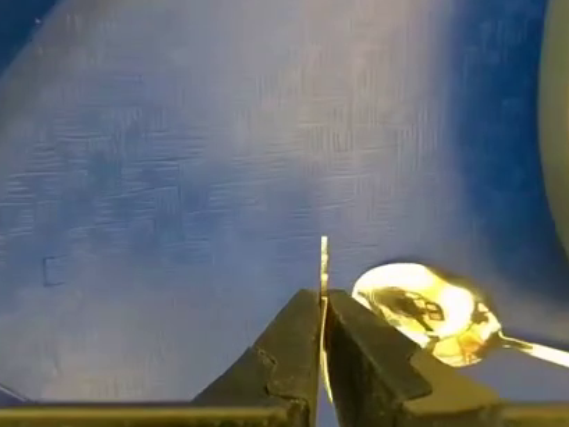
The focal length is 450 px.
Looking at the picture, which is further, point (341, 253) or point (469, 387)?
point (341, 253)

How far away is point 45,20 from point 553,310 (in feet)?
0.729

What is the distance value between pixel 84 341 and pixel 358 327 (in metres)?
0.112

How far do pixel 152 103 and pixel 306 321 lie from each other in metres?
0.094

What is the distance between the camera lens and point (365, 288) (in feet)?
0.564

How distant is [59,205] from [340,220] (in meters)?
0.096

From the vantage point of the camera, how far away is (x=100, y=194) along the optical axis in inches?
5.73

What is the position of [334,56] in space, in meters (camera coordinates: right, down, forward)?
(0.017, -0.054, 0.158)

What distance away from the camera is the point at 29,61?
0.429 feet

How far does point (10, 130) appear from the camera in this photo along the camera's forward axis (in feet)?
0.437

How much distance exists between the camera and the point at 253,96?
153 mm

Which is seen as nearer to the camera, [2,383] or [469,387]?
[469,387]

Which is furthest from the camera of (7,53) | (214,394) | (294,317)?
(7,53)

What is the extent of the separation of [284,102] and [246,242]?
0.167 ft

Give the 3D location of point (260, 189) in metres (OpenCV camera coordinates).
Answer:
(-0.008, -0.008, 0.160)

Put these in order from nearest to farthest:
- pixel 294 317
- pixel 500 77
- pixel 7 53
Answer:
pixel 294 317 → pixel 7 53 → pixel 500 77

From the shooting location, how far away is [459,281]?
18.1 centimetres

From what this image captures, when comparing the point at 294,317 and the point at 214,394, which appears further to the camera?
the point at 294,317

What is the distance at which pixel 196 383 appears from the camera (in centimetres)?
16.6

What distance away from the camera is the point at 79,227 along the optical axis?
14.6 cm

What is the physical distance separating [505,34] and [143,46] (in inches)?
5.15

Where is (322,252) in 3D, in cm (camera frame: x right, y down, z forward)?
(1.4, 1.5, 16.9)

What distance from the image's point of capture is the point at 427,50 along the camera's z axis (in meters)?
0.166
